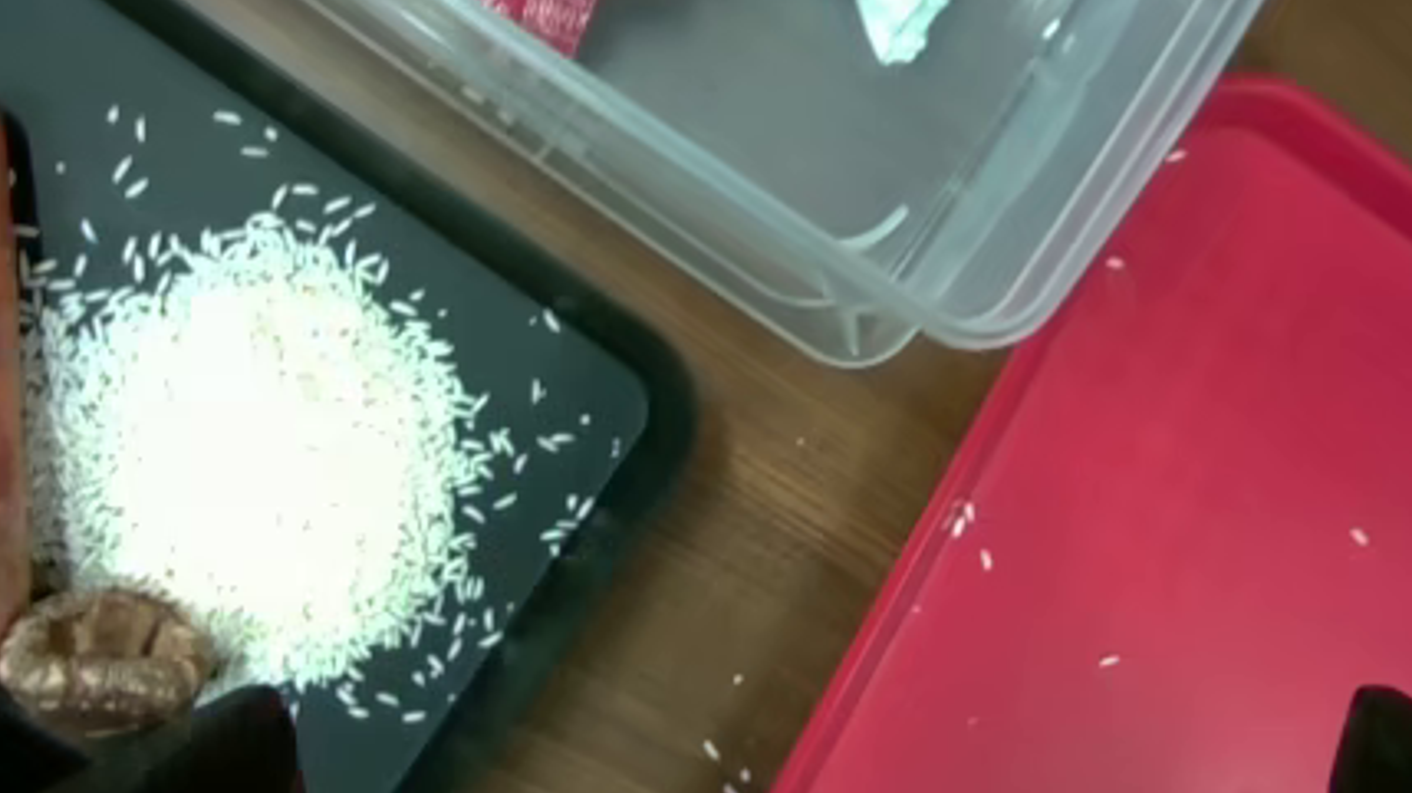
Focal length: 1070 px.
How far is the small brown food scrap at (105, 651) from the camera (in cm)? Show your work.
Real span ≈ 3.4 cm
Endpoints: (105, 590), (105, 732)
Span in the image = 732 − 590 = 142 px
Depth = focal length × real span ÷ span in the image = 1070 × 3.4 ÷ 142 = 25.6 cm
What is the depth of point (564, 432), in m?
0.30
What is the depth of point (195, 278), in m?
0.28
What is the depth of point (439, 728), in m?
0.30
